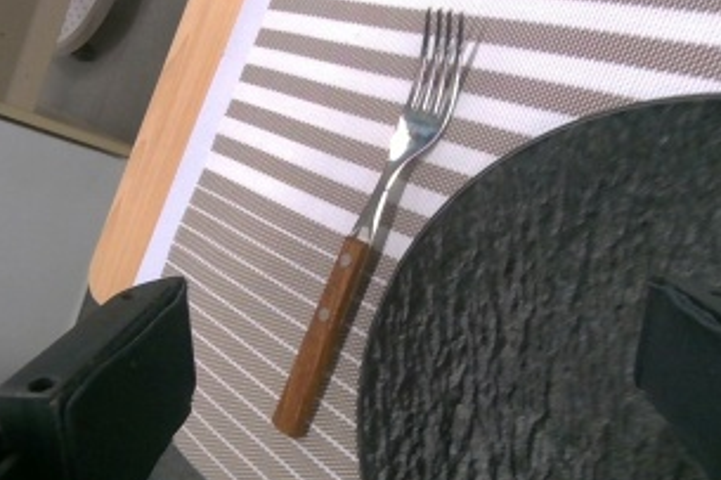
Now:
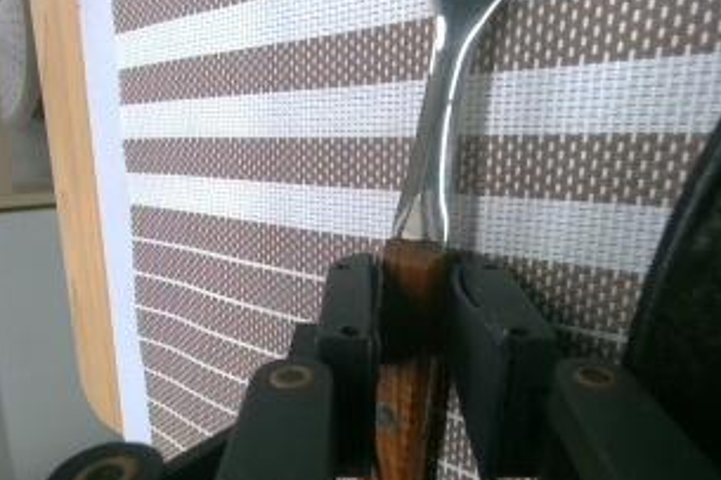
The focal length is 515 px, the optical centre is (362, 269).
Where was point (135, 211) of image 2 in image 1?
[206, 172]
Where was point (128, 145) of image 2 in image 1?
[219, 137]
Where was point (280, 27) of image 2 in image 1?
[326, 122]
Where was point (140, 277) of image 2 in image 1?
[190, 208]
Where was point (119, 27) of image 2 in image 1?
[243, 78]
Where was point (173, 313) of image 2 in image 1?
[203, 234]
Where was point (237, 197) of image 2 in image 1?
[271, 187]
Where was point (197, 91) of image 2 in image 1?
[273, 129]
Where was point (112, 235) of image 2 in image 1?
[181, 179]
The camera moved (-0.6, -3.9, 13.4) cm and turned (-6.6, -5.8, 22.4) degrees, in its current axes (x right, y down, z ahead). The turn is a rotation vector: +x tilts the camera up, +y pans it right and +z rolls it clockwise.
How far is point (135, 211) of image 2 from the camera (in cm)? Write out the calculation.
In image 1: (206, 172)
Lens distortion: small
Corrected for the turn = (206, 172) rotated by (6.6, 5.8, -22.4) degrees = (221, 171)
Parallax in x = 221 − 135 = 86 px
Pixels from centre = 221 − 362 = -141 px
Depth = (focal length × move right − pixels from centre × move ahead) / parallax = (515 × (-0.6) − (-141) × 13.4) / 86 = (-309 − (-1889.4)) / 86 = 1580.4 / 86 = 18.4 cm
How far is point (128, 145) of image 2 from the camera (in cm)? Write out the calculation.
In image 1: (219, 137)
Lens distortion: small
Corrected for the turn = (219, 137) rotated by (6.6, 5.8, -22.4) degrees = (219, 133)
Parallax in x = 219 − 128 = 91 px
Pixels from centre = 219 − 362 = -143 px
Depth = (focal length × move right − pixels from centre × move ahead) / parallax = (515 × (-0.6) − (-143) × 13.4) / 91 = (-309 − (-1916.2)) / 91 = 1607.2 / 91 = 17.7 cm
